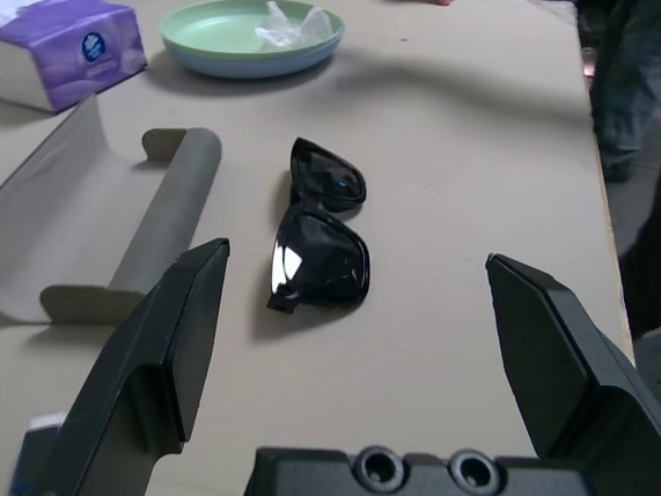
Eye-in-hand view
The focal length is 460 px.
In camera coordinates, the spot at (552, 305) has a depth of 10 centimetres.
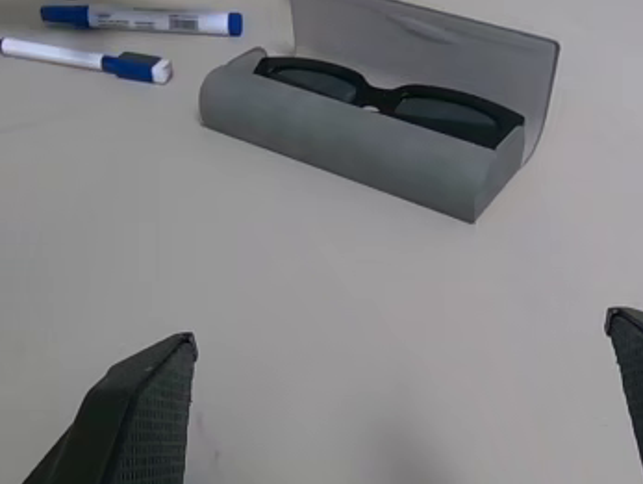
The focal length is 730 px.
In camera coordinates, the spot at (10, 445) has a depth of 22 centimetres.
